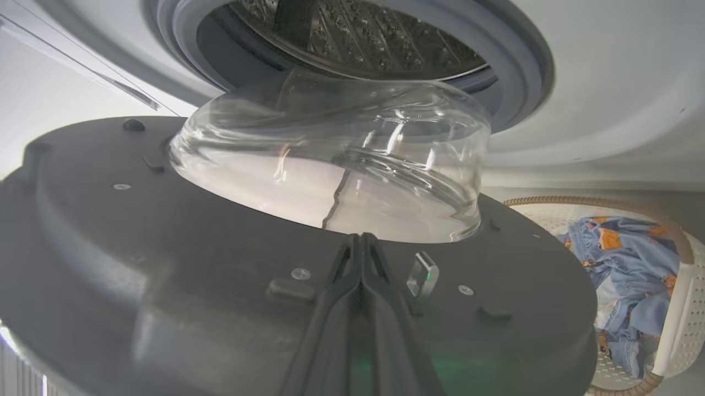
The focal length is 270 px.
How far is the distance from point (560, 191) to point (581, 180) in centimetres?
4.3

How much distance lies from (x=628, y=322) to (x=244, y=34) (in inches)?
23.10

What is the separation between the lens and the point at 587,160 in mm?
308

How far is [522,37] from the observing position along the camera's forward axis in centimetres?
13.0

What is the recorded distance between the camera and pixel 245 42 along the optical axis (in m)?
0.284

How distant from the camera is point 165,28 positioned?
0.591 feet

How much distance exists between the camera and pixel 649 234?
32.2 centimetres

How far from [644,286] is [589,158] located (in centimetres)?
18.3

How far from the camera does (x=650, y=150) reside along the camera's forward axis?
0.228 m

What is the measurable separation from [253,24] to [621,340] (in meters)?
0.607

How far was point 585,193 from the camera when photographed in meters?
0.382

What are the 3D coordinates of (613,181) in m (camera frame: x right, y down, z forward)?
(0.333, -0.020, 0.332)

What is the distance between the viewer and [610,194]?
1.134ft

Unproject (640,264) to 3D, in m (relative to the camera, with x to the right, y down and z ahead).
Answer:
(0.374, 0.087, 0.332)

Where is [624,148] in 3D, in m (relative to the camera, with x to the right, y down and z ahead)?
(0.257, -0.046, 0.244)

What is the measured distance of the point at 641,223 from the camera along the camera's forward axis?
0.328 meters

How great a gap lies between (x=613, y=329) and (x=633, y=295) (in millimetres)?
62
